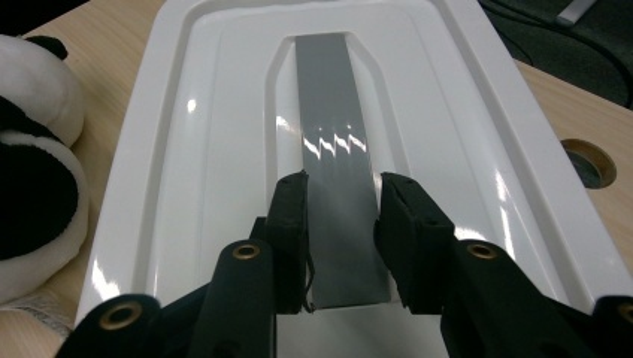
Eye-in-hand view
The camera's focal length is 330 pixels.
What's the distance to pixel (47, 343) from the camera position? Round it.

~9 in

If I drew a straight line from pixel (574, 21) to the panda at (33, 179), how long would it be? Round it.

~67 in

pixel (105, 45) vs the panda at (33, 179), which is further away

pixel (105, 45)

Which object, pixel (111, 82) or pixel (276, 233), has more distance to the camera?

pixel (111, 82)

